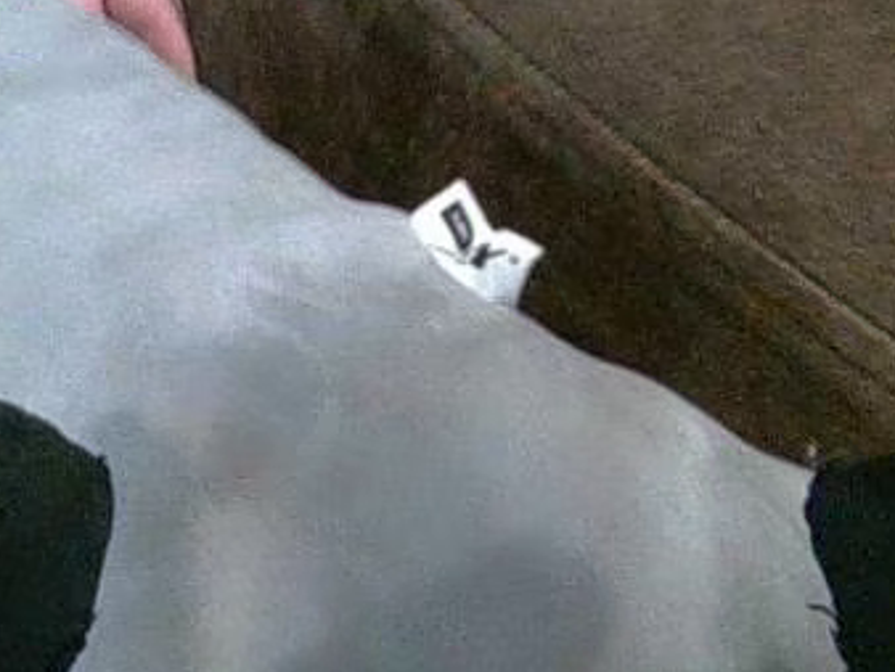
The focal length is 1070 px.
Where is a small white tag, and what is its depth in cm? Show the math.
Location: (483, 257)
Edge pixels: (427, 204), (523, 284)
Size in pixels = √((523 - 427)² + (284 - 204)²) = 125 px
Actual size ≈ 2.2 cm
Distance = focal length · actual size / size in pixels = 1070 · 2.2 / 125 = 18.8 cm
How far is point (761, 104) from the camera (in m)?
0.170
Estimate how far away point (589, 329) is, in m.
0.200
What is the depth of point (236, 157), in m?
0.193
